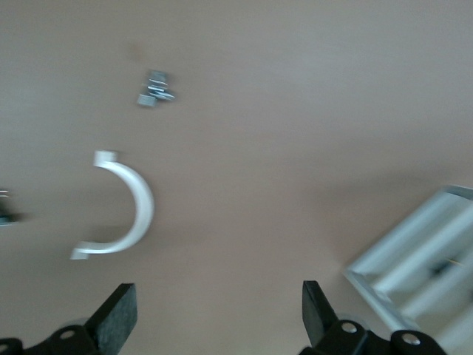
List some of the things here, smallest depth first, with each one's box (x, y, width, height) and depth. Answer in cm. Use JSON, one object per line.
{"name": "small metal part", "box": [137, 70, 38, 37], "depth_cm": 46.0}
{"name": "small metal part", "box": [0, 189, 16, 37], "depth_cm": 46.4}
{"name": "white curved plastic handle", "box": [70, 151, 84, 109], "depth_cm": 49.1}

